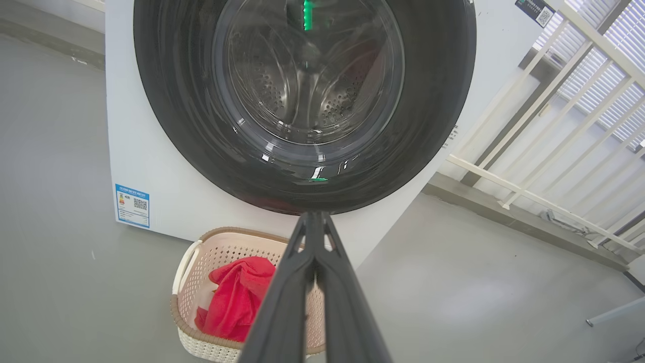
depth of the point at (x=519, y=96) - 48.0 inches.
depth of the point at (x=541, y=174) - 56.0 inches.
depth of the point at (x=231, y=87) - 16.6 inches.
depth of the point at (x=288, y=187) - 19.1 inches.
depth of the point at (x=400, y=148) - 17.9 inches.
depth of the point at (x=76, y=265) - 16.9 inches.
